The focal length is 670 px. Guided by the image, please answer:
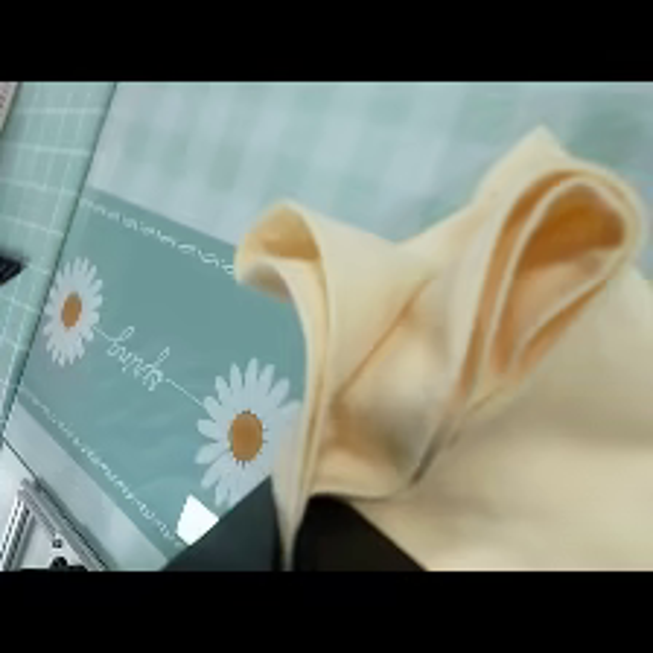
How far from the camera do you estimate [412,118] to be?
1.441 ft

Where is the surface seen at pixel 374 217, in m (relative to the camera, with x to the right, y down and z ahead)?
(0.061, -0.098, 0.448)

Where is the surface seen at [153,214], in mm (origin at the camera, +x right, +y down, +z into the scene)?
(-123, -141, 632)

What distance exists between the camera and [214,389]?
1.750 feet

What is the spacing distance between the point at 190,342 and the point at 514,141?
0.297 metres

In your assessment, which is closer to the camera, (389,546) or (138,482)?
(389,546)

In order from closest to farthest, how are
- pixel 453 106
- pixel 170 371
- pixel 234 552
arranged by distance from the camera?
pixel 234 552 → pixel 453 106 → pixel 170 371

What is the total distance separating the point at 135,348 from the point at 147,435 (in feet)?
0.283

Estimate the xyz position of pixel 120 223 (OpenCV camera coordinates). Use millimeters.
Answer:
(-163, -140, 670)

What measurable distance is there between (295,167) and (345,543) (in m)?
0.411

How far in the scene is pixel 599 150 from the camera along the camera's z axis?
1.154ft

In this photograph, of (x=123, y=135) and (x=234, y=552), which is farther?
(x=123, y=135)

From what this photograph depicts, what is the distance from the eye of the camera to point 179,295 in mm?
585

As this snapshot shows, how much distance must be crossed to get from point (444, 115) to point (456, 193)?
5.6 cm

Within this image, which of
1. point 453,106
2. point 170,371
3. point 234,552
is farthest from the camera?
point 170,371

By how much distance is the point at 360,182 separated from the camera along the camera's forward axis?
1.513 ft

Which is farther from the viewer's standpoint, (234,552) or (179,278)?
(179,278)

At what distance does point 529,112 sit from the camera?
0.384 meters

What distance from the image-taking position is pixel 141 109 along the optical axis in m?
0.674

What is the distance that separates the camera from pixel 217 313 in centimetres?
54.5

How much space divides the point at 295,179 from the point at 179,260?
0.142 meters

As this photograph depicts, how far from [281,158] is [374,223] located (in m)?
0.118

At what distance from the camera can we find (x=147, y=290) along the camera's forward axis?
621mm
